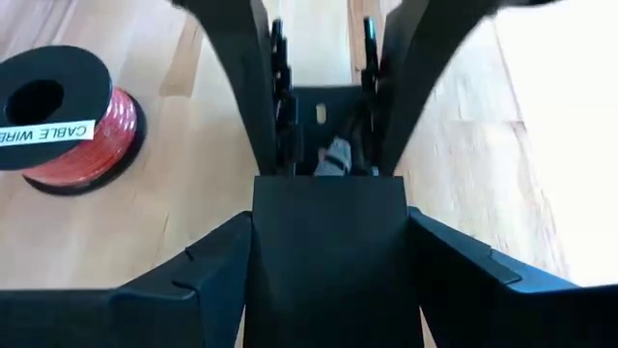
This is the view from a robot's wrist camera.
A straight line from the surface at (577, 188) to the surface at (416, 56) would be 0.114 metres long.
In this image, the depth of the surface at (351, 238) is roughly 0.098 metres.
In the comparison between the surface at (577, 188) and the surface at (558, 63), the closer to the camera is the surface at (577, 188).
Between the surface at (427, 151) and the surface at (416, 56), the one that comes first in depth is the surface at (416, 56).
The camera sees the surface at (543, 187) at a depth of 0.148 metres.
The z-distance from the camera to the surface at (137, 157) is 0.162 metres.
